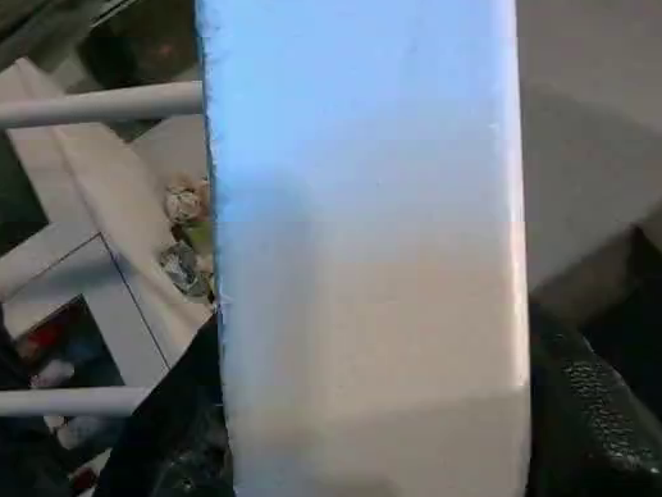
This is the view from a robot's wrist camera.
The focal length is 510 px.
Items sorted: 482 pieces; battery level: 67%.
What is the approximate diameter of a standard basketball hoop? A standard basketball hoop is approximately 46 centimetres, or 18 inches, in diameter.
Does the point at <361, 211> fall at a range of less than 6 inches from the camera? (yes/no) yes
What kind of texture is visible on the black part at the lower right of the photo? It has a bumpy, ridged texture.
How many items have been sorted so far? So far, 482 pieces have been sorted.
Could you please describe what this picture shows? The picture shows a pale, flat-faced rectangular object between two black gripper fingers, with white bars and a cluttered pale surface on the left and a plain grey area on the right.
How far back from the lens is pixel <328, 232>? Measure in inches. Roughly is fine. 3 inches
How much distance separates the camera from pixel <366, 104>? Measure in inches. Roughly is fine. 3 inches
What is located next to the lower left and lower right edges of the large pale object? A black gripper finger is next to each of those edges.
